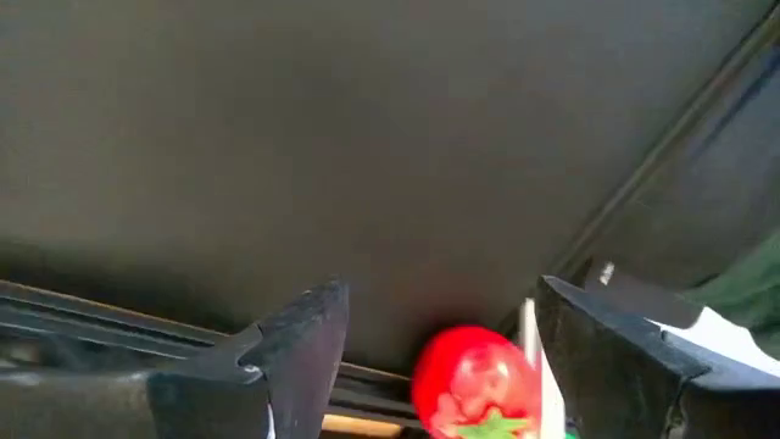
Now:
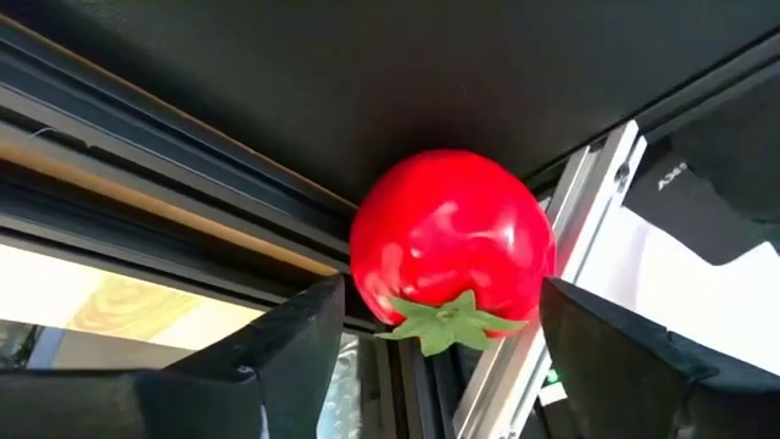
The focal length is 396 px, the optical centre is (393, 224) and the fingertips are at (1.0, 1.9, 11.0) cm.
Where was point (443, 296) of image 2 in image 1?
[479, 416]
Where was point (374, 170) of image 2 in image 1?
[411, 351]
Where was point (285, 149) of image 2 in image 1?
[354, 354]
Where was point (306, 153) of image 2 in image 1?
[368, 355]
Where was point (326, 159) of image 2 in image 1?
[379, 353]
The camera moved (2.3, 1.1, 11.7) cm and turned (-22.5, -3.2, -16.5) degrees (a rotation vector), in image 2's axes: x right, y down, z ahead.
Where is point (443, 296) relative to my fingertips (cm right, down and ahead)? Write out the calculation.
In image 1: (479, 416)
Lens distortion: small, but the shift is too small to rely on once the turn is undone
Estimated depth: about 11.3 cm
Right of the camera = (x - centre x) * depth / focal length = (443 - 393) * 11.3 / 396 = 1.4 cm
Down from the camera = (y - centre y) * depth / focal length = (296 - 224) * 11.3 / 396 = 2.1 cm
Offset = (right, down, depth) - fingertips = (1.4, 2.1, 11.3) - (1.0, 1.9, 11.0) = (0.4, 0.2, 0.3) cm
Between the fingers? yes
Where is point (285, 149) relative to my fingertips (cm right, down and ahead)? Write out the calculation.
In image 1: (354, 354)
Lens distortion: small
Corrected for the turn = (354, 354) rotated by (22.5, 3.2, 16.5) degrees = (366, 183)
Disparity in x = 366 - 285 = 81 px
Pixels from centre = 366 - 393 = -27 px
Depth = (focal length * move right - pixels from centre * move ahead) / disparity = (396 * 2.3 - (-27) * 11.7) / 81 = (910.8 - (-315.9)) / 81 = 1226.7 / 81 = 15.1 cm
Right of the camera = (x - centre x) * depth / focal length = (285 - 393) * 15.1 / 396 = -4.1 cm
Down from the camera = (y - centre y) * depth / focal length = (149 - 224) * 15.1 / 396 = -2.9 cm
Offset = (right, down, depth) - fingertips = (-4.1, -2.9, 15.1) - (1.0, 1.9, 11.0) = (-5.1, -4.8, 4.1) cm
Between the fingers? no
